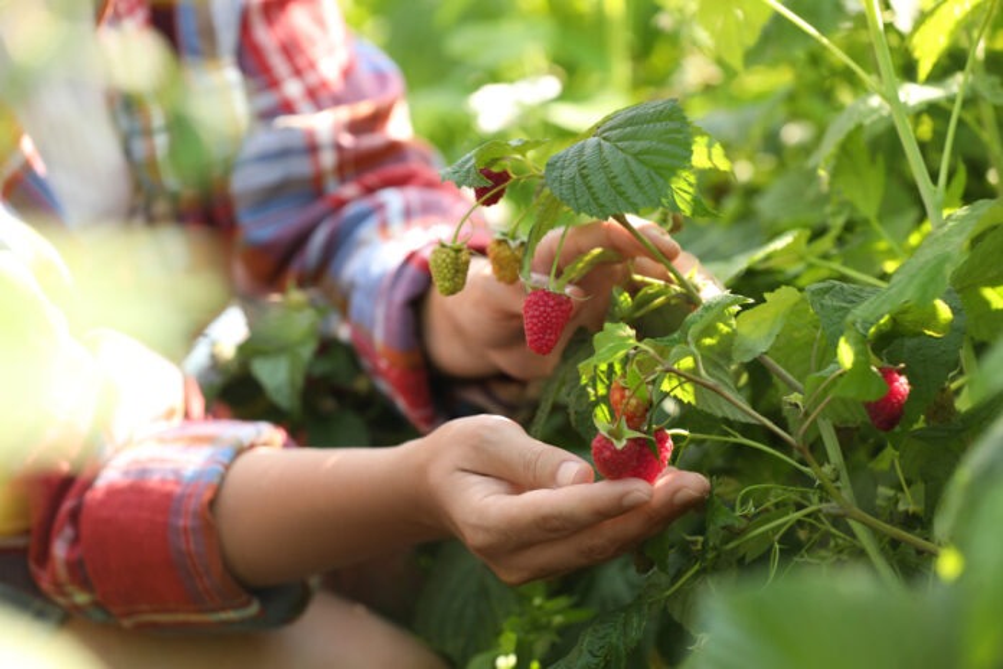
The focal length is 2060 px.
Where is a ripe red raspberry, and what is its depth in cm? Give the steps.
Pixel: (631, 456)
Edges: (593, 459), (670, 453)
Span in pixels = √((670 − 593)² + (459 − 453)²) = 77 px
Real span ≈ 2.6 cm
Distance = focal length × real span ÷ span in pixels = 2060 × 2.6 ÷ 77 = 69.6 cm
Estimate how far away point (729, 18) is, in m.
0.833
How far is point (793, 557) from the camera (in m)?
0.744
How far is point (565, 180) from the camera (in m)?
0.706
